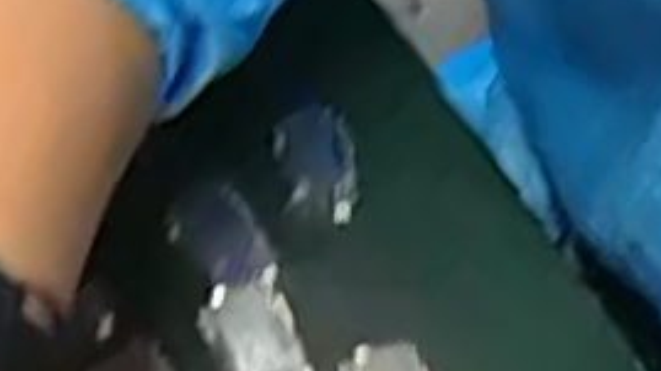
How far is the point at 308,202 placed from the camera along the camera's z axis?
1.309ft

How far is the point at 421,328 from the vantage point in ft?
1.230

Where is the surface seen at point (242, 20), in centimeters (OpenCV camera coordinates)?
(-2.2, -4.1, 35.4)

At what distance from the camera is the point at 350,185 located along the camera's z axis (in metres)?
0.401

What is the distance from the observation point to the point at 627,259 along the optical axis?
402 mm

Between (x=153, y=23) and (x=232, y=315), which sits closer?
(x=153, y=23)

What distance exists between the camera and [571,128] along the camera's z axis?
0.425m

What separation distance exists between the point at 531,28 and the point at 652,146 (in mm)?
71

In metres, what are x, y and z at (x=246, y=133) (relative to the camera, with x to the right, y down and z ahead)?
(-0.024, -0.015, 0.412)

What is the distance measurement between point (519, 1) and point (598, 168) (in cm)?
6.4

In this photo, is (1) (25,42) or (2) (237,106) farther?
(2) (237,106)

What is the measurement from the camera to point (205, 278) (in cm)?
38.6

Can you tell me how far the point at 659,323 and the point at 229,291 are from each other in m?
0.122

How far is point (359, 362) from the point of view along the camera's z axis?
37.1cm

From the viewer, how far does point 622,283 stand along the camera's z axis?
0.408 metres

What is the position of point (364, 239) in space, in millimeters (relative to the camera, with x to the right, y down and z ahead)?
(10, 15, 392)

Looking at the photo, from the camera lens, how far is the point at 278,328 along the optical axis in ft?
1.239

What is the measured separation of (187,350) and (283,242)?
4.2 cm

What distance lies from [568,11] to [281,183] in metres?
0.098
